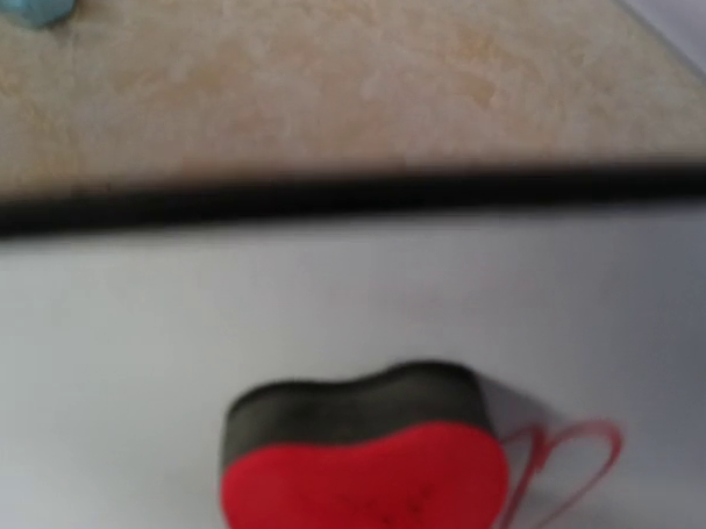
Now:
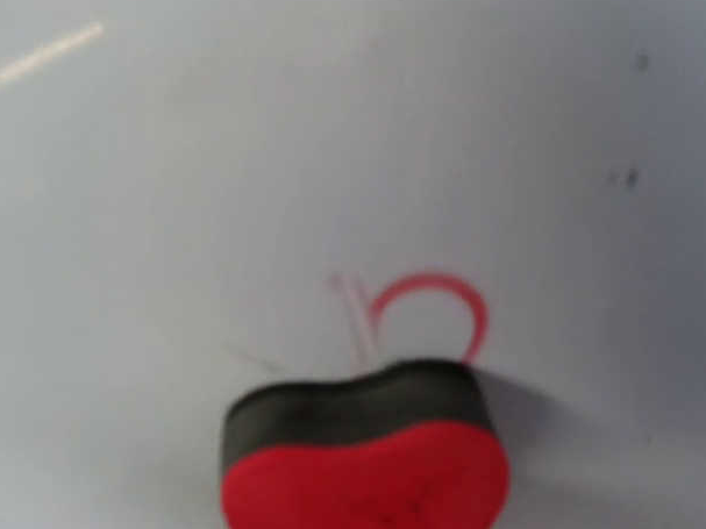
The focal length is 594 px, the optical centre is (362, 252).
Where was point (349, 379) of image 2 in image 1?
moved
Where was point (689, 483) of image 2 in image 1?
out of view
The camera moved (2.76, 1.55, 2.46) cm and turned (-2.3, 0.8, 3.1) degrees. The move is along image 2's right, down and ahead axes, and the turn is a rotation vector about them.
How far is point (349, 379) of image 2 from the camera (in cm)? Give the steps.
Same point in image 1: it moved, so can't triangulate
Depth by eye ≈ 8.4 cm
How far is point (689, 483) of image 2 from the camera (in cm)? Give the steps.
Same point in image 1: out of view, so can't triangulate
Depth by eye ≈ 10.1 cm
